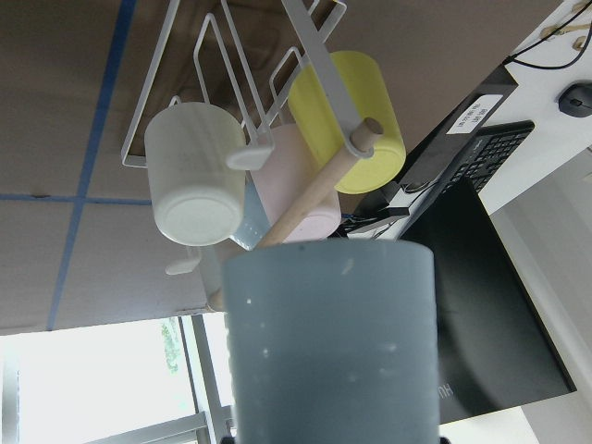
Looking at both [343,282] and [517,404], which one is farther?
[517,404]

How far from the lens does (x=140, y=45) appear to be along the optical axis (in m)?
0.338

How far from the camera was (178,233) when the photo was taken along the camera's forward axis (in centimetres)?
28.4

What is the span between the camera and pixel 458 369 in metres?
0.676

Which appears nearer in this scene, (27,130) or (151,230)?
(27,130)

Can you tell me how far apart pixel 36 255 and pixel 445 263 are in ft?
1.928

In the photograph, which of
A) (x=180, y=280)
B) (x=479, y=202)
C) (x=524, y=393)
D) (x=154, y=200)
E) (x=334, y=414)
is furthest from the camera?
(x=180, y=280)

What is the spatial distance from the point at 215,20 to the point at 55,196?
26.5 cm

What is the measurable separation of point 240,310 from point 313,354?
27mm

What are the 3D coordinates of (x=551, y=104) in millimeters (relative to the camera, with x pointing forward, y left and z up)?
(811, -484, 222)

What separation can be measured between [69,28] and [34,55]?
0.037m

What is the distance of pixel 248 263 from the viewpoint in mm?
126

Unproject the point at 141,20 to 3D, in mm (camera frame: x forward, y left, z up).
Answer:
(321, 117, 150)

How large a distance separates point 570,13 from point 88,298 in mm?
843

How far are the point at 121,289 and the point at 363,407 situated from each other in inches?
25.96

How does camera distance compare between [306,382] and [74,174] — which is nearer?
[306,382]

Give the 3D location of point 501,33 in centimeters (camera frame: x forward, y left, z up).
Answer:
(45.1, -21.6, 19.8)

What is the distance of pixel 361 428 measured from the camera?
0.109m

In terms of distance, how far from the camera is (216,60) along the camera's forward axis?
37.1 cm

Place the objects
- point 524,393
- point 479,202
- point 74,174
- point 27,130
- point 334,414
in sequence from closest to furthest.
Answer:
point 334,414, point 27,130, point 74,174, point 524,393, point 479,202

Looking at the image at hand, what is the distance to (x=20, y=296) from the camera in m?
0.617

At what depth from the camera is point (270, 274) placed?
0.121 meters

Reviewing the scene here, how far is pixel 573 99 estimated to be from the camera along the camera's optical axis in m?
0.778
